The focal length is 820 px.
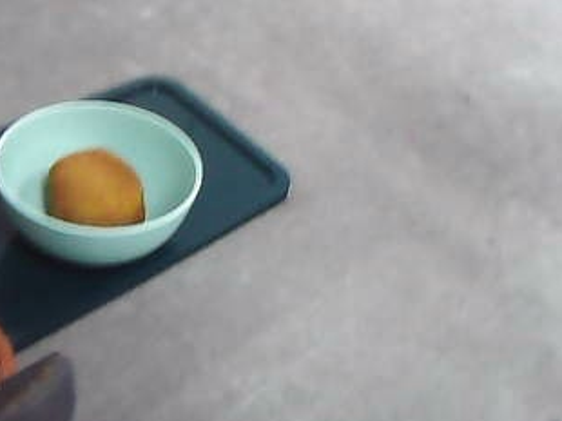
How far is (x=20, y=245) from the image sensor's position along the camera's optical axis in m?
0.540

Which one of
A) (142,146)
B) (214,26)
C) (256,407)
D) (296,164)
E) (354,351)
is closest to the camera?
(256,407)

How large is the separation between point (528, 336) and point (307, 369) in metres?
0.169

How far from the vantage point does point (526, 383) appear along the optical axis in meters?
0.541

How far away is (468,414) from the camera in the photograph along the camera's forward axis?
0.514m

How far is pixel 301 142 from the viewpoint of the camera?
679mm

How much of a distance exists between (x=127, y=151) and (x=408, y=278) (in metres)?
0.215

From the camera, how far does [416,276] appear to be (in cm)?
59.3

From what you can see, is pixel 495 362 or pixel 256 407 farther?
pixel 495 362

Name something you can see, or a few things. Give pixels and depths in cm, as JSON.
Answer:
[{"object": "brown-orange fruit", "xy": [93, 189], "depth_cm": 52.2}, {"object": "dark rectangular plate", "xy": [232, 175], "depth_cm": 62.8}]

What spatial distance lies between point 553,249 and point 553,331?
0.089m

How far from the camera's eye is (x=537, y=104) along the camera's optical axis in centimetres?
80.5

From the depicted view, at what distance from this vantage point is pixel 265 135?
67.4 cm

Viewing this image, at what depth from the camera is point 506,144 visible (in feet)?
2.434

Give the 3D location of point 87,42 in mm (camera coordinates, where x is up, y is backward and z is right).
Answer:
(142, -714, -161)

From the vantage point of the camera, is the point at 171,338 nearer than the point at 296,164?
Yes

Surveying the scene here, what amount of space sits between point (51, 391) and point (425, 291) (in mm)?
482

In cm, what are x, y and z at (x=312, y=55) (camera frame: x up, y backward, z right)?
(14.7, -77.7, 3.0)
